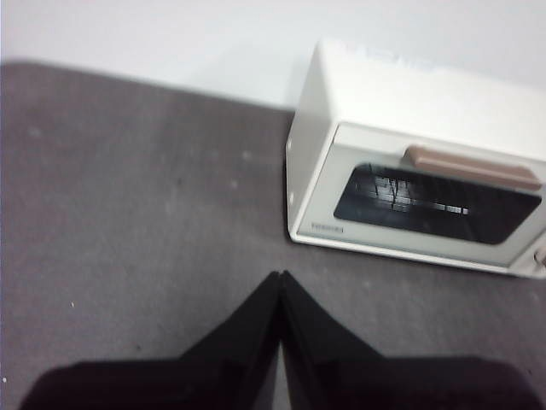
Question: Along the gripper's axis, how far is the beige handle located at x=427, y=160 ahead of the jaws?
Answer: 23.5 centimetres

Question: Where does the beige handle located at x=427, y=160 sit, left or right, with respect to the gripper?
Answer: right

